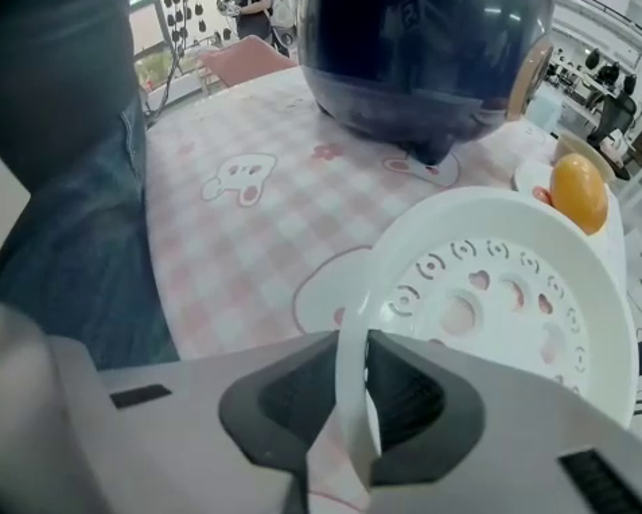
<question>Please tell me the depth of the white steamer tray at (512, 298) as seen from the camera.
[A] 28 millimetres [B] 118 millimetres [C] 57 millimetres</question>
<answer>[B] 118 millimetres</answer>
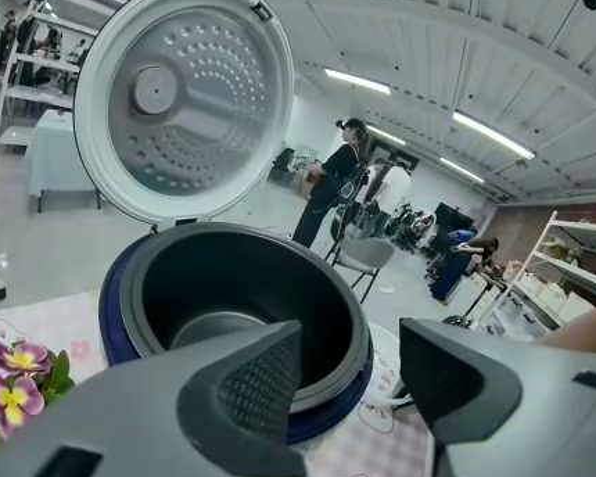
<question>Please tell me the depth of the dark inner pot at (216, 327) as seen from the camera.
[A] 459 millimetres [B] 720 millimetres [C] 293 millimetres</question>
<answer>[C] 293 millimetres</answer>
